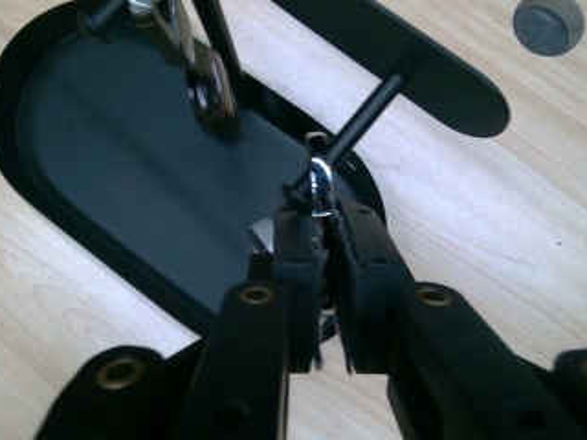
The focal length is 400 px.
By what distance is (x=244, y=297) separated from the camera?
74 mm

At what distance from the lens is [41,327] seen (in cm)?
28.2

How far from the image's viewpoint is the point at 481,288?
27.4 cm

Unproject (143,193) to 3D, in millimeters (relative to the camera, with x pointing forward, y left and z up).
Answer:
(286, 108, 19)

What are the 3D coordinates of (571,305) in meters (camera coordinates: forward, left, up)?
(0.271, -0.189, -0.058)

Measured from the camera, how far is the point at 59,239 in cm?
28.7

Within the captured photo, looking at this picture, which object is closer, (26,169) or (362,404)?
(362,404)

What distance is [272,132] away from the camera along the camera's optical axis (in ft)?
0.935

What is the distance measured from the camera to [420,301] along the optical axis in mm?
72

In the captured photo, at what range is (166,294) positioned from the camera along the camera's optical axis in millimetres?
276

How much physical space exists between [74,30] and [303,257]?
12.06 inches

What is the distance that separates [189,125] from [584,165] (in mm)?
280

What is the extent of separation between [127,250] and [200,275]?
0.056 metres

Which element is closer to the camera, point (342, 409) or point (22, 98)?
point (342, 409)

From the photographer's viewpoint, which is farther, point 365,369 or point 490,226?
point 490,226

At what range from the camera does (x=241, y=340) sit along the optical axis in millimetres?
62

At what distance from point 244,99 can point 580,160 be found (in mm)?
239
